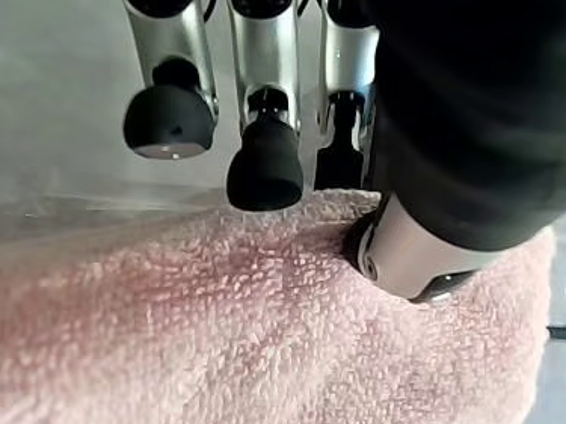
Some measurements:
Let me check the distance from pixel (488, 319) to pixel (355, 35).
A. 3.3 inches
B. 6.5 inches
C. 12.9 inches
A
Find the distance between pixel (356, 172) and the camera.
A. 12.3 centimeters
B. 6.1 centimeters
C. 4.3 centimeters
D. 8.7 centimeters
A
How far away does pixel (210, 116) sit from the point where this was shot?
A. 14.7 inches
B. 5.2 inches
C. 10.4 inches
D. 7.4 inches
B
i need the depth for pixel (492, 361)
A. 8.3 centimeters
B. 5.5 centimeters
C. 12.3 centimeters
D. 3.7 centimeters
C
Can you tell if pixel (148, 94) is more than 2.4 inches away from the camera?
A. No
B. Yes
B
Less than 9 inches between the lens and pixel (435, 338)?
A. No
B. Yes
B
